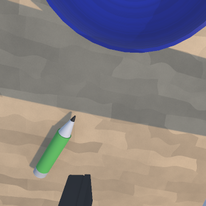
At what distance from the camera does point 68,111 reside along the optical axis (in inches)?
10.71

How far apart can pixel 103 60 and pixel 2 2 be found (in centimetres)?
10.3

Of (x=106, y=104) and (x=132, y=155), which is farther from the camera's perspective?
(x=132, y=155)

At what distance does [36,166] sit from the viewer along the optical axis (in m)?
0.29

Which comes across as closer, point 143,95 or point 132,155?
point 143,95

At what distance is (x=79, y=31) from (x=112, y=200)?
23.8 centimetres

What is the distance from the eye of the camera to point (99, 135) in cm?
28.4

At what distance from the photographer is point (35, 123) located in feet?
0.93

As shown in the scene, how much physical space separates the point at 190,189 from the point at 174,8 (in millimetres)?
232

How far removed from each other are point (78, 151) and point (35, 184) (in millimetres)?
78

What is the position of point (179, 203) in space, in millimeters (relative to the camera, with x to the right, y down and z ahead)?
(105, 139, 325)

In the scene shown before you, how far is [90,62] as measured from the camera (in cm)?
24.5

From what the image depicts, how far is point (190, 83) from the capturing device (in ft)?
0.81

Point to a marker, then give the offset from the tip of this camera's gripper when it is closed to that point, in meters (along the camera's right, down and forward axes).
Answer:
[54, 149], offset (-0.075, 0.018, 0.183)

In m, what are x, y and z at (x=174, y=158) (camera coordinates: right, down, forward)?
(0.087, 0.069, 0.291)

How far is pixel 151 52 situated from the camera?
0.774 ft

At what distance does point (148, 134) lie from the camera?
0.912 feet
